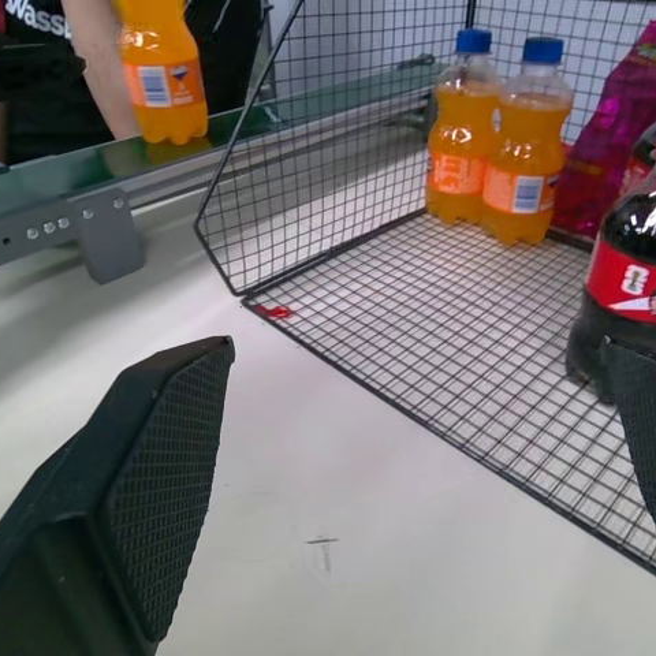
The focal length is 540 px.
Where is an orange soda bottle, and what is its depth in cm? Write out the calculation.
Position in the image: (159, 48)
Endpoints: (127, 76), (198, 64)
Size in pixels = √((198 - 127)² + (76 - 64)²) = 72 px
Real size ≈ 6.0 cm
Distance = focal length × real size / size in pixels = 540 × 6.0 / 72 = 45.0 cm
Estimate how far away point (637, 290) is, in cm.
27.5
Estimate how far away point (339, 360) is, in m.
0.346
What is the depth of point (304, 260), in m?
0.452
